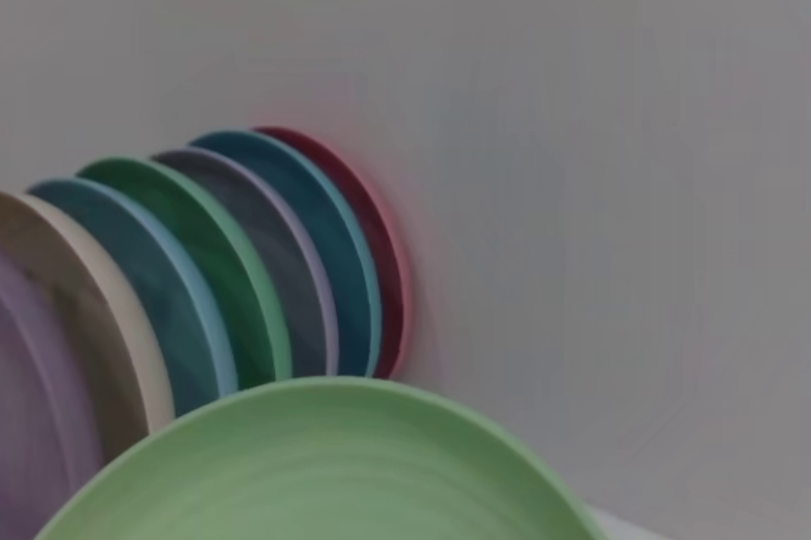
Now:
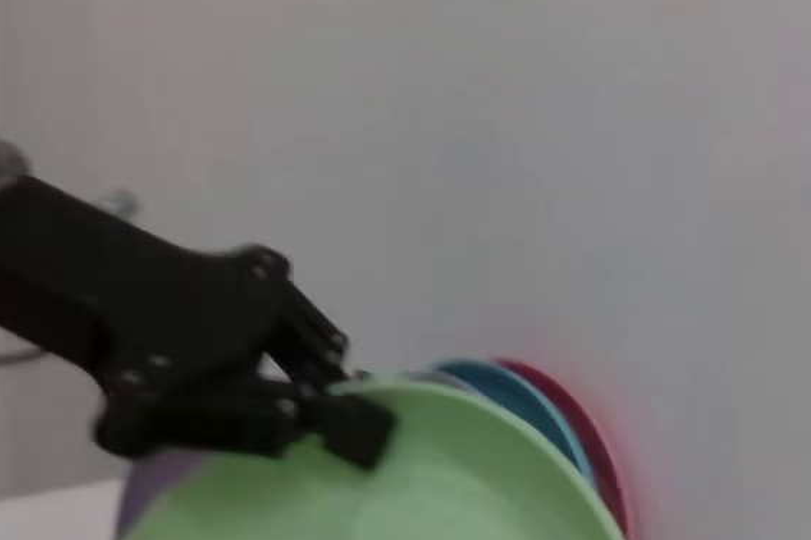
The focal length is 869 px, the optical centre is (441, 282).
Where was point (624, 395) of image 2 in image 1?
[388, 148]
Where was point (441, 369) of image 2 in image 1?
[196, 143]
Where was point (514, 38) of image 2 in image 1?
out of view
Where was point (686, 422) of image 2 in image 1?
[447, 167]
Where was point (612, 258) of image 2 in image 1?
[358, 4]
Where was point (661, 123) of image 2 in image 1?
out of view
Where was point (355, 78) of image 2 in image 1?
out of view
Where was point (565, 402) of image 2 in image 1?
[330, 163]
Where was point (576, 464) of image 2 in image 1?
[344, 222]
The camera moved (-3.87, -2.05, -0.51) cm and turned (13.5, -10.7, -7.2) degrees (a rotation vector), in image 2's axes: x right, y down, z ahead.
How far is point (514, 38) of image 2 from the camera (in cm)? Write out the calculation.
Same point in image 1: out of view, so can't triangulate
Estimated depth ≈ 52.3 cm
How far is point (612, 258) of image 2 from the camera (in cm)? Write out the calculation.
Same point in image 1: (358, 4)
Lens distortion: small
Corrected for the turn = (358, 4) rotated by (-13.5, 10.7, 7.2) degrees = (543, 219)
Shift in x = 543 - 612 = -69 px
Pixels from centre = 543 - 441 = 102 px
Depth = (focal length * move right - pixels from centre * move ahead) / shift = (869 * (-3.87) - 102 * (-0.51)) / (-69) = (-3363.03 - (-52.02)) / (-69) = -3311.01 / (-69) = 48.0 cm
